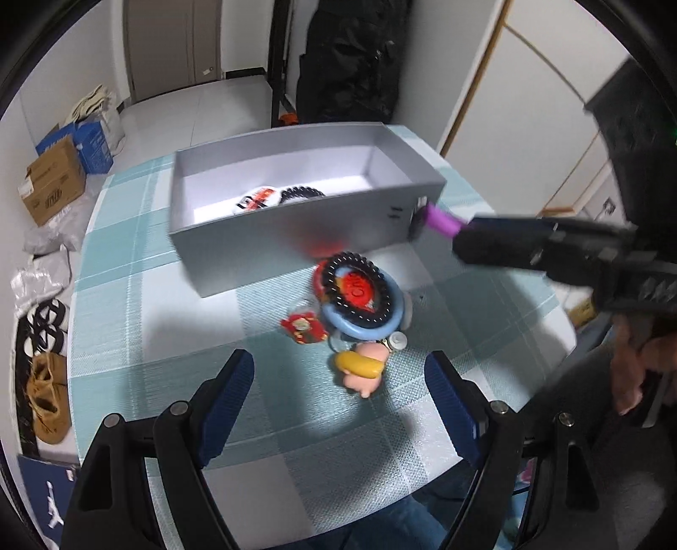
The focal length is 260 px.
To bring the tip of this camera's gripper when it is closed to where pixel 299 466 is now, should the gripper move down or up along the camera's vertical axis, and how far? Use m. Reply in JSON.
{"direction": "down", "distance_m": 0.060}

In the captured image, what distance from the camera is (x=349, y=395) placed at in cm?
14.1

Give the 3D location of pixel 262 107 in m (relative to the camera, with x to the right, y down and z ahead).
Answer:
(-0.442, -1.066, 1.221)

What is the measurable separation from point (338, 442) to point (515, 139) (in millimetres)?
667

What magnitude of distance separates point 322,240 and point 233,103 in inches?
66.88

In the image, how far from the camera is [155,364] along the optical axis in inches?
5.07

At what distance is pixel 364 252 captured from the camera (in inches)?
7.73

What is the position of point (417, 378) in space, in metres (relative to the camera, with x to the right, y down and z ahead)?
(0.050, 0.056, 0.151)

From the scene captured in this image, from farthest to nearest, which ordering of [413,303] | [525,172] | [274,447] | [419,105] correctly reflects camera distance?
[525,172] > [419,105] > [413,303] > [274,447]

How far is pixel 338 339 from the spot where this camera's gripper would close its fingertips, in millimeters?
28

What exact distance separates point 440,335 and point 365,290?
62 millimetres

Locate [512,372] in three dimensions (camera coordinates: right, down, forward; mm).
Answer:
(133, 64, 159)

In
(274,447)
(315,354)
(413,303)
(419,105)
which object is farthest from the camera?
(419,105)

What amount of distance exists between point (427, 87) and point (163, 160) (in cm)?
45.3

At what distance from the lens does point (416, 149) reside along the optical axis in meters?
0.308

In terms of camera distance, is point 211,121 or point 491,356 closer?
point 491,356

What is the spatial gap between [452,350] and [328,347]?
8.6 centimetres

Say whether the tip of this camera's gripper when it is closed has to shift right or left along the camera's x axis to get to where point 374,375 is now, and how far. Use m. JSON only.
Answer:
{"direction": "right", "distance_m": 0.019}

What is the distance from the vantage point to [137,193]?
0.201 metres

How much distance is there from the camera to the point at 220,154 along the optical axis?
0.553ft

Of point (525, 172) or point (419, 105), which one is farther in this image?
point (525, 172)

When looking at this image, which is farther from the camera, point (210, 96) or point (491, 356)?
point (210, 96)

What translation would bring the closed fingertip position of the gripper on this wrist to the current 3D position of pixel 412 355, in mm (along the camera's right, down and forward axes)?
(48, 8, 28)

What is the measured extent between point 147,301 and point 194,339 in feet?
0.168

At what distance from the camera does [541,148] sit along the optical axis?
474mm

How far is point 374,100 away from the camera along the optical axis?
0.399m

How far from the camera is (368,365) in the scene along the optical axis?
0.125 meters
